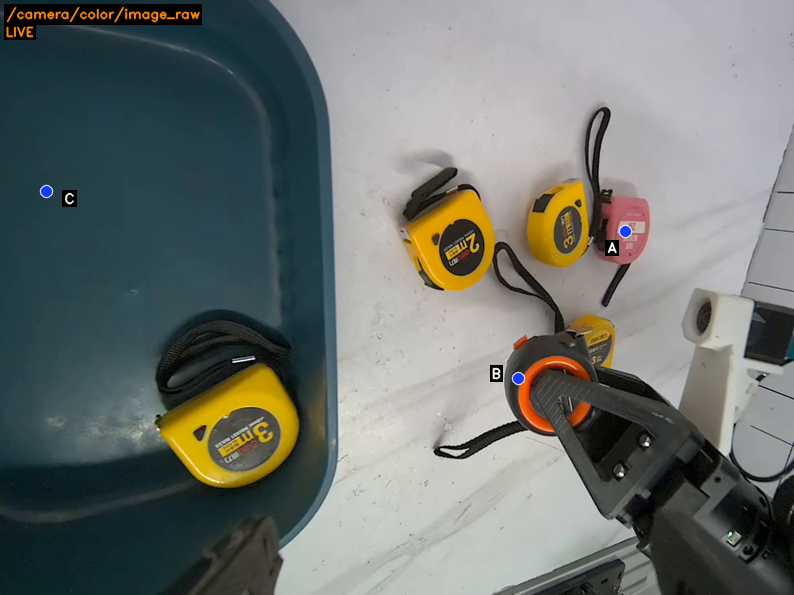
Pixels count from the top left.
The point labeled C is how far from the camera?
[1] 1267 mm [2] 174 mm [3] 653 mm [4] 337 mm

2

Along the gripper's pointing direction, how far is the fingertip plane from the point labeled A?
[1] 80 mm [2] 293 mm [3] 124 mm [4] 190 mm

2

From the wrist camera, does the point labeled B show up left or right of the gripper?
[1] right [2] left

1

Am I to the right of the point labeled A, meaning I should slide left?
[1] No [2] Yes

1

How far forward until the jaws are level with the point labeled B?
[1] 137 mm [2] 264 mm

1

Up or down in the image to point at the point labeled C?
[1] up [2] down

1

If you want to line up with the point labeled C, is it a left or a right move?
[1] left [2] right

1

